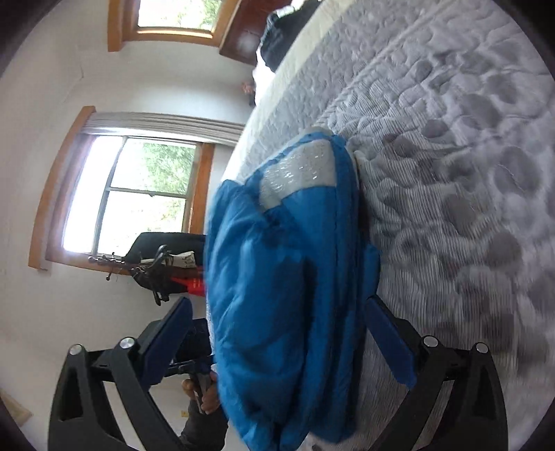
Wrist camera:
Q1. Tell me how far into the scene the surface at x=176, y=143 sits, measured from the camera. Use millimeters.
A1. 2075 millimeters.

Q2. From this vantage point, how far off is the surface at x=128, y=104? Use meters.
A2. 1.697 meters.

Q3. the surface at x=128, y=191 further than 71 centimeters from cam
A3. Yes.

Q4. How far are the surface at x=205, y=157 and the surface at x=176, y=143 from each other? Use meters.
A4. 0.447 meters.

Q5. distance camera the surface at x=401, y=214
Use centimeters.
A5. 11.8 centimeters.

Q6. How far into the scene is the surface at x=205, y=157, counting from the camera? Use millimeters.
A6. 2053 millimeters.

